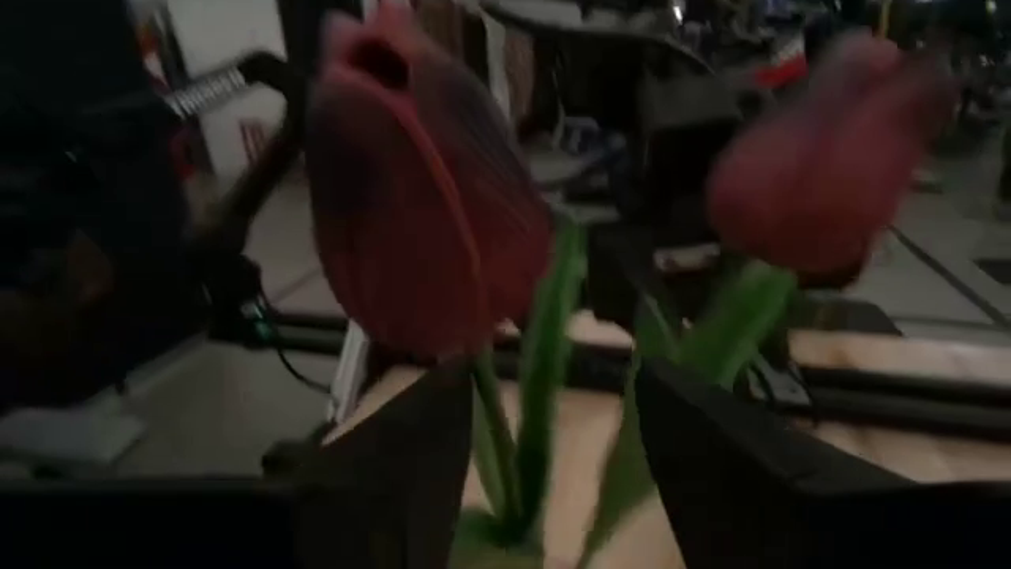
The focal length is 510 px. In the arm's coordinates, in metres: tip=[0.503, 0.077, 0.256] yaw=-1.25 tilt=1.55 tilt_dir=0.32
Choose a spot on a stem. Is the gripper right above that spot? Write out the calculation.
Stem: pixel (509, 459)
Going straight down, the gripper lands: below the image
Offset right in the image ≈ -0.013 m
Offset up in the image ≈ 0.013 m
Image right, in the arm's axes = (cos(yaw), sin(yaw)) = (cos(-1.25), sin(-1.25)) = (0.315, -0.949)
Image up, in the arm's axes = (-sin(yaw), cos(yaw)) = (0.949, 0.315)
Move = offset right * image right + offset up * image up = -0.013 * (0.315, -0.949) + 0.013 * (0.949, 0.315) = (0.008, 0.016) m
Target = tip + move = (0.503, 0.077) + (0.008, 0.016) = (0.511, 0.093) m
Length of the move = sqrt(0.008^2 + 0.016^2) = 0.018 m
Lined up (within 0.02 m)? 0.018 < 0.02, so yes
